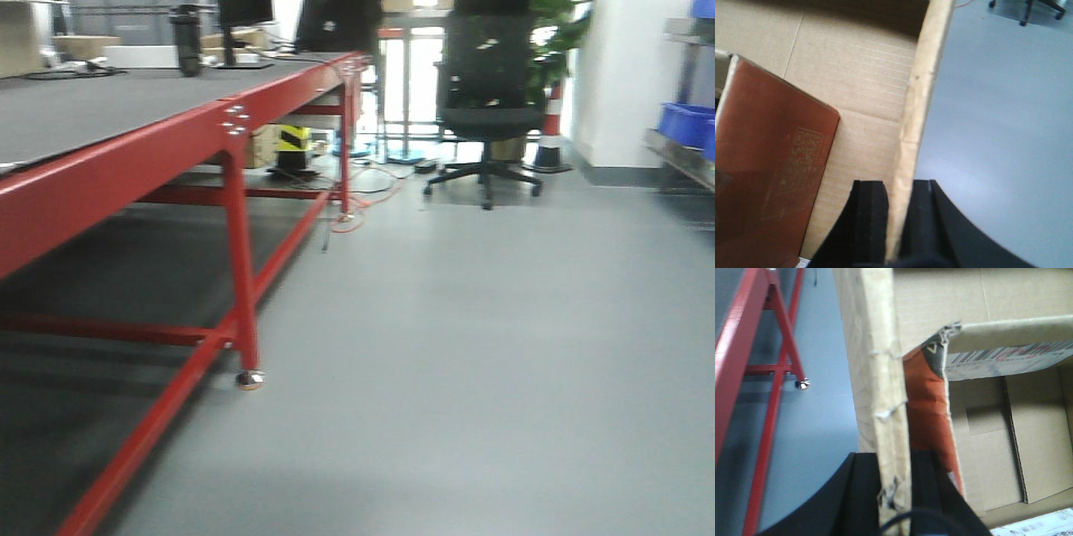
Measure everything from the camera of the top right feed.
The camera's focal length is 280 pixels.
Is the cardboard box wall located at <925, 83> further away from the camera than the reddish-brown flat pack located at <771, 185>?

no

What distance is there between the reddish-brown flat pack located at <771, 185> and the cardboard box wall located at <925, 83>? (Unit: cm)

about 15.4 centimetres

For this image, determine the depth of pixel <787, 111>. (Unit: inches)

about 8.0 inches

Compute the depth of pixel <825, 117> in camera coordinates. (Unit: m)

about 0.246 metres

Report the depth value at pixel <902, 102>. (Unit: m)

about 0.269 metres

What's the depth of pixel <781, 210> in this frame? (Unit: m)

about 0.226 metres

